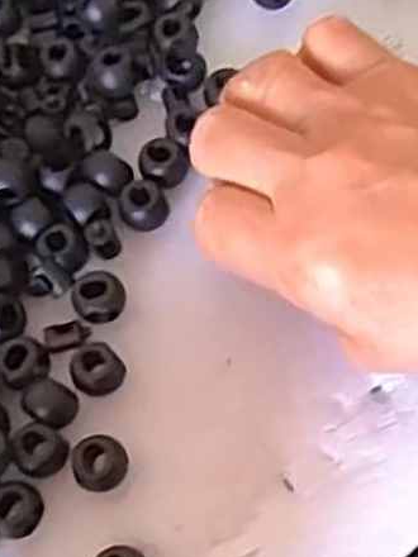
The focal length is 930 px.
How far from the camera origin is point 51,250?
32.9cm

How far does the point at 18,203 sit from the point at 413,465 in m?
0.163

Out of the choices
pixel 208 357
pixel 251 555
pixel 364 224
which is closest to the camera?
pixel 364 224

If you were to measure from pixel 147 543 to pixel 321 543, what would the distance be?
0.055 metres

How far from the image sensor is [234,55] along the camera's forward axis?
367 millimetres

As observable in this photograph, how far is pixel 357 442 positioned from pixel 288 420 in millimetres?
24

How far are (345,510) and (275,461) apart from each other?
0.028 metres

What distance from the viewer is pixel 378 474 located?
28.4 cm

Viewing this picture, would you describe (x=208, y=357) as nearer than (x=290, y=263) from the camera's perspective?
No

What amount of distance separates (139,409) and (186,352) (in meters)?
0.025

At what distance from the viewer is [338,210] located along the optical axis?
243mm

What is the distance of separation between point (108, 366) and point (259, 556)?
0.079 m

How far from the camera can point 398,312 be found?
245 mm

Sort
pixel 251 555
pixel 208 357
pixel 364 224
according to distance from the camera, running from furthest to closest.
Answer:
1. pixel 208 357
2. pixel 251 555
3. pixel 364 224

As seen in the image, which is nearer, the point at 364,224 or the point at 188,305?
the point at 364,224

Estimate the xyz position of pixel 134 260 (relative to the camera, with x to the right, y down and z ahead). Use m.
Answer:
(-0.026, -0.006, 0.333)

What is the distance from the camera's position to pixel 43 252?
32.8 centimetres

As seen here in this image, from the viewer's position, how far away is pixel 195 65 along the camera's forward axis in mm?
359

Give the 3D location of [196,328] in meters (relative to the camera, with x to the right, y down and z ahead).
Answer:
(-0.004, 0.017, 0.316)

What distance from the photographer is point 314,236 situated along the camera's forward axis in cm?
24.4

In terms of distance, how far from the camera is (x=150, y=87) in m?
0.363

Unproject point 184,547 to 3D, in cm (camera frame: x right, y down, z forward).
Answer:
(-0.8, 8.5, 28.8)

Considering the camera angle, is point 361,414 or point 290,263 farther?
point 361,414
